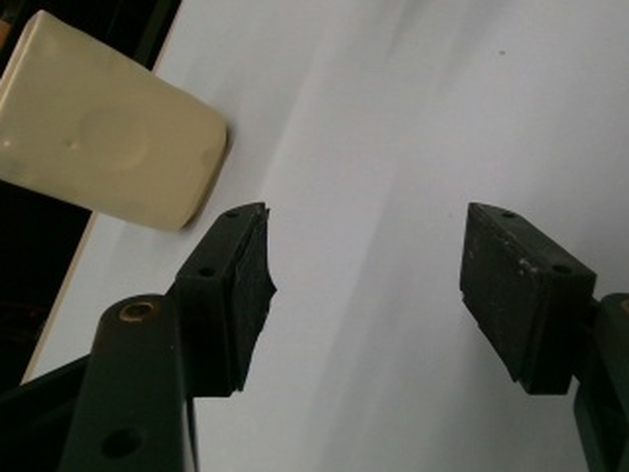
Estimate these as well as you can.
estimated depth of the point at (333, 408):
15.3 cm
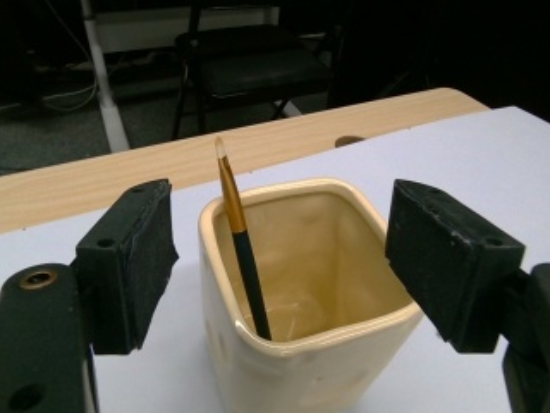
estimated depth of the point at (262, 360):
12.7 cm
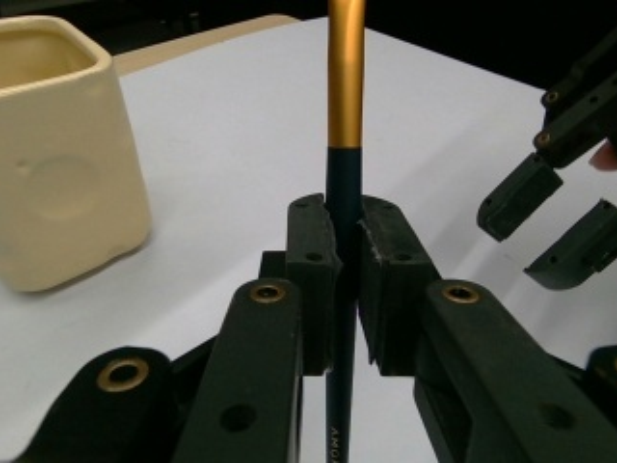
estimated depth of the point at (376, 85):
43.2 cm
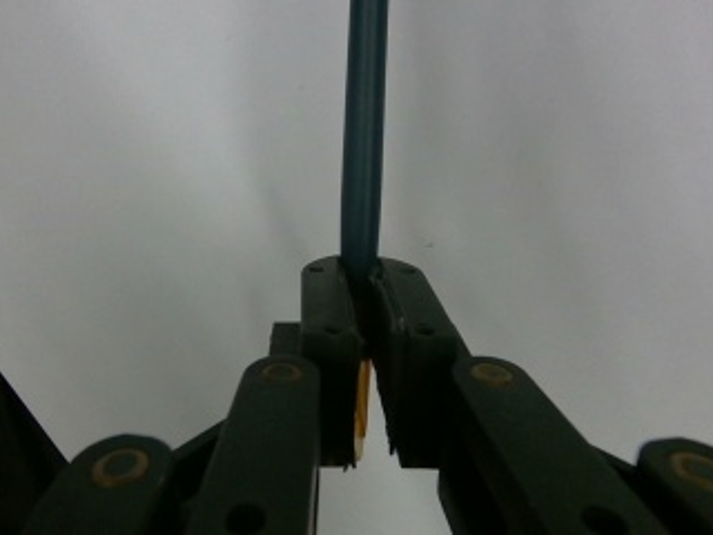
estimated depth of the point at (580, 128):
13.7 cm
